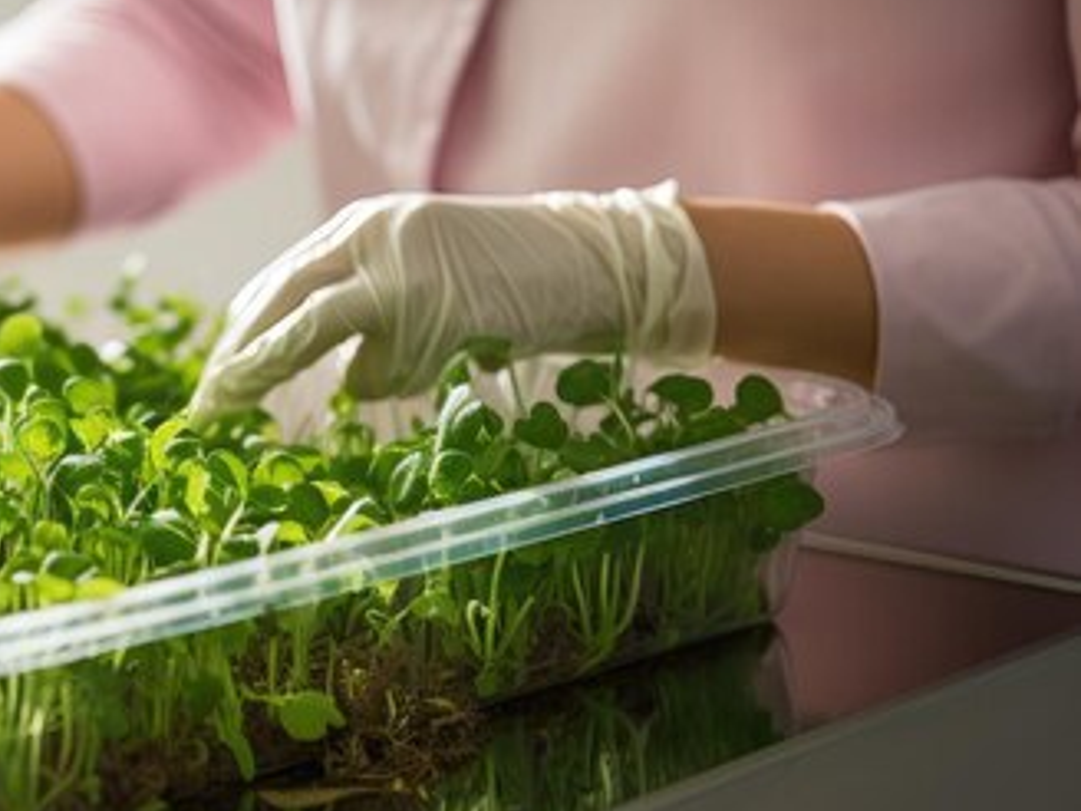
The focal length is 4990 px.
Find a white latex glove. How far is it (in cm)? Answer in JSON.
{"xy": [469, 288], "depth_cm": 174.8}
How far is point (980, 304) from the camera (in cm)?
183.7
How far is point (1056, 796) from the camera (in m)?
1.705
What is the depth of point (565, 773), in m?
1.595
